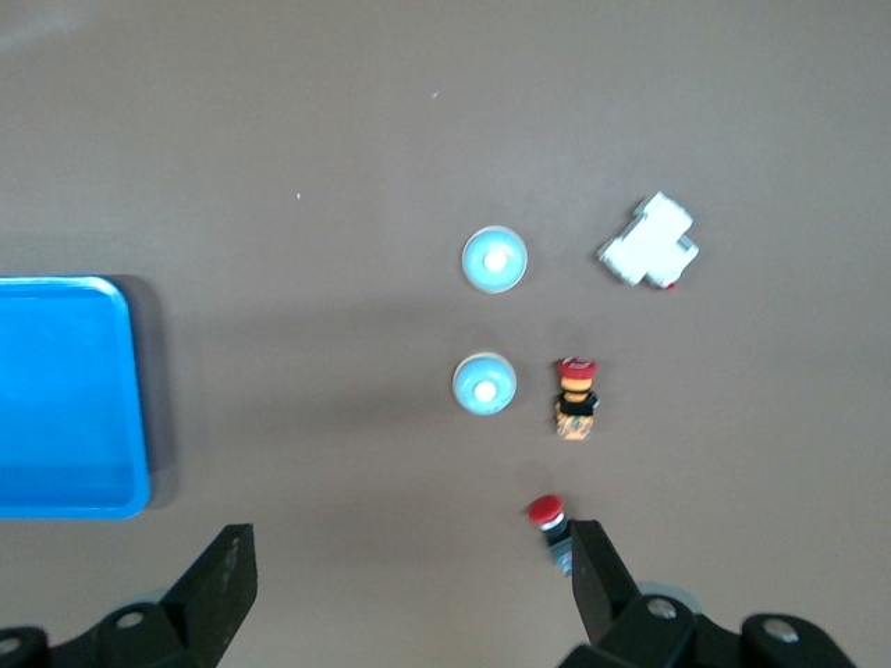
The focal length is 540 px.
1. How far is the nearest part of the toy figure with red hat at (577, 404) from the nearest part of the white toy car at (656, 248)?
8.2 cm.
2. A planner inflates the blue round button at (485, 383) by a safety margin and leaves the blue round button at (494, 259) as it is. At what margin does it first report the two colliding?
5.8 cm.
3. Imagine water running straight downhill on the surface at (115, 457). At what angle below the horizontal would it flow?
1°.
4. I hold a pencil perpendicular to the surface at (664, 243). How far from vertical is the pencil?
2°.
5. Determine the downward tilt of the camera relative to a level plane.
80°.
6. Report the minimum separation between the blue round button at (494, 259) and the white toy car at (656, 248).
6.4 cm.
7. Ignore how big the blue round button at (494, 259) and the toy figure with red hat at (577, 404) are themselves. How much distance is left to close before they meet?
8.9 cm.
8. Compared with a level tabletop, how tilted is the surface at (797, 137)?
0°.
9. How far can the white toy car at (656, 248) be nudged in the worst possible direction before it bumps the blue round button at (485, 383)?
13.0 cm.
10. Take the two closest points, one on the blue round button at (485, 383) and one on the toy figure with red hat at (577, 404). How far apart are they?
4.1 cm.
